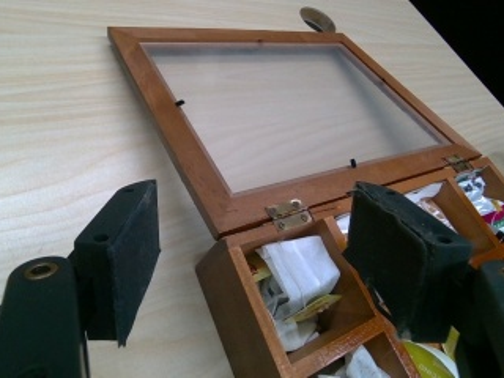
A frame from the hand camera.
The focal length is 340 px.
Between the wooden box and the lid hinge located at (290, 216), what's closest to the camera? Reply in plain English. The lid hinge, it seems.
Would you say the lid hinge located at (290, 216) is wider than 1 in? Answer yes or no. No
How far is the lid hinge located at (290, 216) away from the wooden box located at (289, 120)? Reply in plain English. roughly 5.5 in
